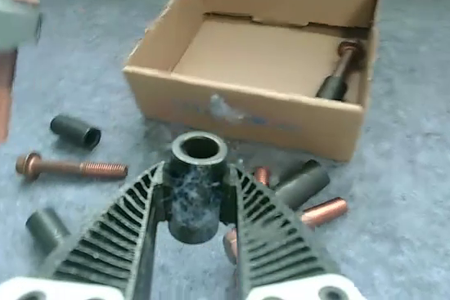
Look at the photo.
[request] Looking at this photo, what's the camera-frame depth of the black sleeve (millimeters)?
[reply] ~109 millimetres.
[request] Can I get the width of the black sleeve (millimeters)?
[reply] ~17 millimetres.
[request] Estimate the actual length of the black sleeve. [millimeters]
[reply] ~35 millimetres.
